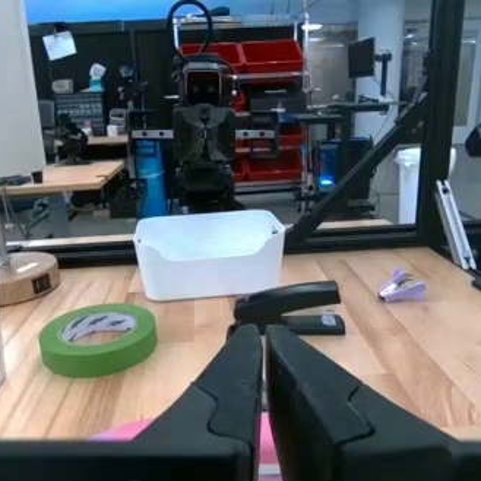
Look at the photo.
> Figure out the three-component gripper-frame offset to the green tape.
15.6 centimetres left / 18.0 centimetres down / 29.7 centimetres forward.
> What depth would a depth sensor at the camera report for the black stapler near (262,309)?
Approx. 52.2 centimetres.
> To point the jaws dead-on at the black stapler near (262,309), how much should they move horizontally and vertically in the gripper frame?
3.3 centimetres right / 16.5 centimetres down.
